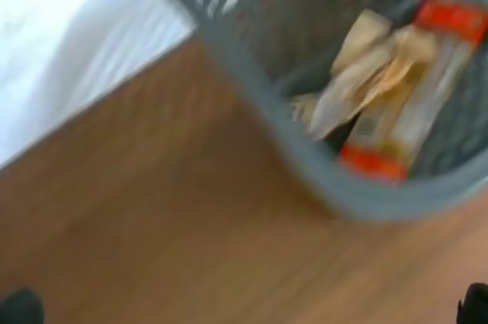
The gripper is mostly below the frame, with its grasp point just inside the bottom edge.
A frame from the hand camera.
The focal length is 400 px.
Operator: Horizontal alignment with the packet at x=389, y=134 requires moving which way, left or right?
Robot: right
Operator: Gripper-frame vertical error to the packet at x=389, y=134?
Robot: 3.7in down
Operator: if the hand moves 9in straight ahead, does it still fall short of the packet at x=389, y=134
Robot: yes
